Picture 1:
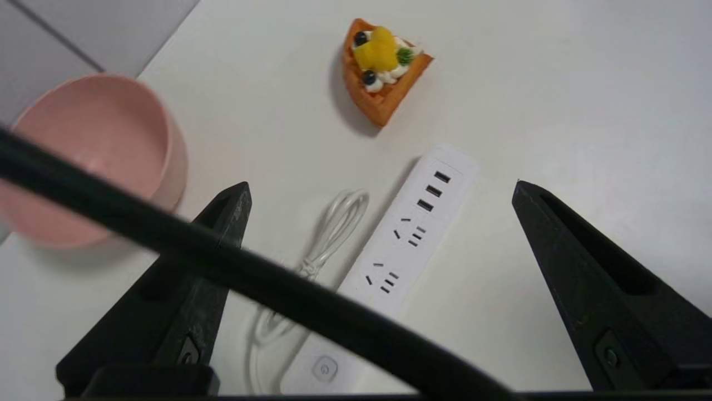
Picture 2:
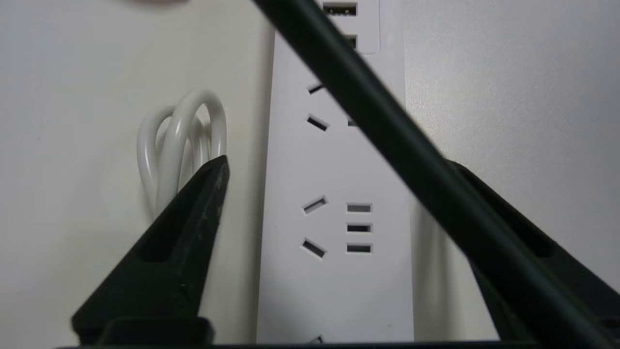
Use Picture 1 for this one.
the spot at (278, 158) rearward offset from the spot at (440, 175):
6 cm
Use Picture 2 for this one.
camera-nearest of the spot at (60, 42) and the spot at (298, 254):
the spot at (298, 254)
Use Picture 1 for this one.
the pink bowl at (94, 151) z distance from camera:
36 cm
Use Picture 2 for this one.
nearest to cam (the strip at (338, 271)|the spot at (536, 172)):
the strip at (338, 271)
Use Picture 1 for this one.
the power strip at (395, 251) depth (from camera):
28 cm
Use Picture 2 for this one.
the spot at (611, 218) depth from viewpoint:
13 cm
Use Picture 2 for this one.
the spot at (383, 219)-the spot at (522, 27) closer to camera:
the spot at (383, 219)
